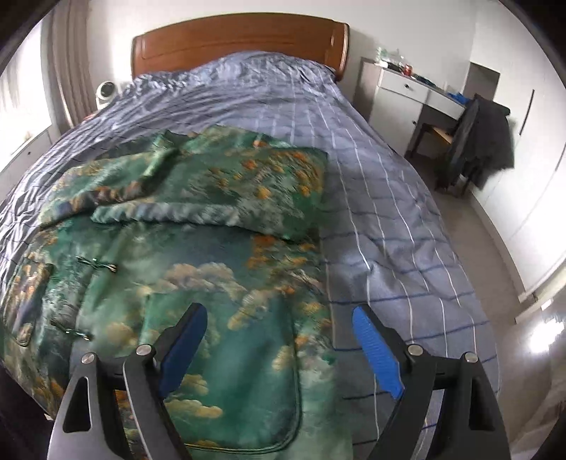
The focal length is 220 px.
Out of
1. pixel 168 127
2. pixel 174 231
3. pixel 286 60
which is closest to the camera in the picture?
pixel 174 231

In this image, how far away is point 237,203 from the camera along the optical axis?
247mm

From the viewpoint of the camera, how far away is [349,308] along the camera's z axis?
209 millimetres

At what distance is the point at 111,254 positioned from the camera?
0.709ft

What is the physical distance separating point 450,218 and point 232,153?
167.2 centimetres

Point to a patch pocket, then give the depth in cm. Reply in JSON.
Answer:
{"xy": [244, 372], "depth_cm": 14.3}

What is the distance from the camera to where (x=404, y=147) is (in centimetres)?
153.3

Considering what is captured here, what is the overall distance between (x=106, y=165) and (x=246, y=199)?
336 mm

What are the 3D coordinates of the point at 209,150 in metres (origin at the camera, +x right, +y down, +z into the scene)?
(-0.121, -0.172, 0.361)

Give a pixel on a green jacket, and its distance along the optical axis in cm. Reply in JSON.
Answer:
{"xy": [184, 262], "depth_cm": 20.6}

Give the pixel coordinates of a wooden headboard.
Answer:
(241,39)

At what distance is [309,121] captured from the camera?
58.4 cm

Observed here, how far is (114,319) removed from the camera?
6.38 inches

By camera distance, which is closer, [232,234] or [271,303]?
[271,303]

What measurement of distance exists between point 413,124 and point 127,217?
1990mm

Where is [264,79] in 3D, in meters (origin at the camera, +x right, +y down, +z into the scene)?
(-0.067, -0.997, 1.047)

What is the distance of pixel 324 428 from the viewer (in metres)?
0.107

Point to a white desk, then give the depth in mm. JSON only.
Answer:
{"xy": [407, 85], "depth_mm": 1090}

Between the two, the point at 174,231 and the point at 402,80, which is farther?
the point at 402,80

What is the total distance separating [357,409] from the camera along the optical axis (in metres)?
0.141

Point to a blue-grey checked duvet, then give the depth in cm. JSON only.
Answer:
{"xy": [389, 198], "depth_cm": 35.5}

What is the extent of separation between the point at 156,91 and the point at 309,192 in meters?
1.389
